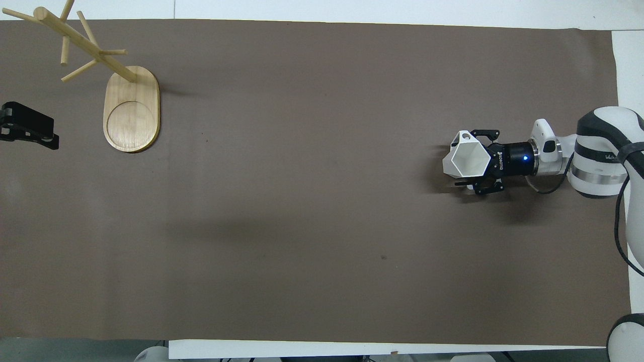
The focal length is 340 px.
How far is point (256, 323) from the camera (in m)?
0.817
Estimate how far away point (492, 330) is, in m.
0.821
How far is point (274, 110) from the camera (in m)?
0.869
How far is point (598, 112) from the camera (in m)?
0.632
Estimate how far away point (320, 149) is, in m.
0.858
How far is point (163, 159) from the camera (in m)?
0.848
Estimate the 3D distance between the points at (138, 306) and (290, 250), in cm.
38.2
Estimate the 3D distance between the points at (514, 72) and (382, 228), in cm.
52.6
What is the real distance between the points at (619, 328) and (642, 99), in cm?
73.9
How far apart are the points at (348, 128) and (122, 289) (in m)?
0.671
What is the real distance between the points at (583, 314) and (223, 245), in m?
0.886
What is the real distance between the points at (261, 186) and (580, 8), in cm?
94.6
